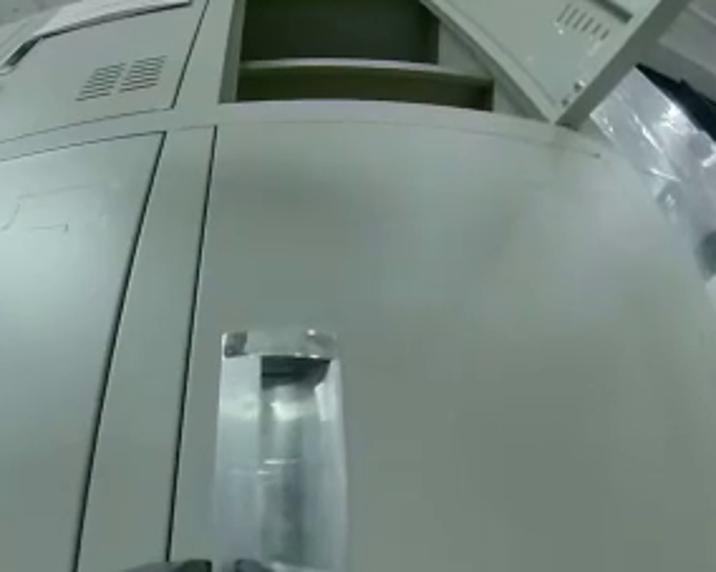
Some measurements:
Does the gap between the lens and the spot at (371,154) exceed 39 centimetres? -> Nope.
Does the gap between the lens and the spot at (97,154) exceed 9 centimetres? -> Yep.
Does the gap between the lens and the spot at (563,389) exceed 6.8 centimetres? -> Yep.
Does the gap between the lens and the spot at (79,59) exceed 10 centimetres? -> Yep.
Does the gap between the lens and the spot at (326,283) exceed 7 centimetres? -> Yep.
